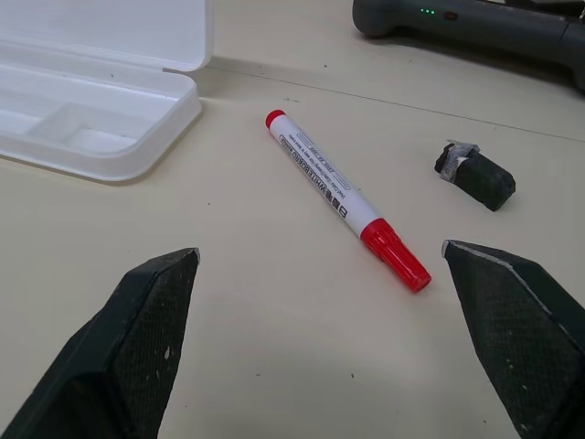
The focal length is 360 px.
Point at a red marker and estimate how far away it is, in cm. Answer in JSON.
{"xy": [360, 215], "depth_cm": 16.4}
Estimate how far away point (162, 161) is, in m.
0.198
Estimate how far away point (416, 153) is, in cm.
21.7
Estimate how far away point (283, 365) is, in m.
0.118
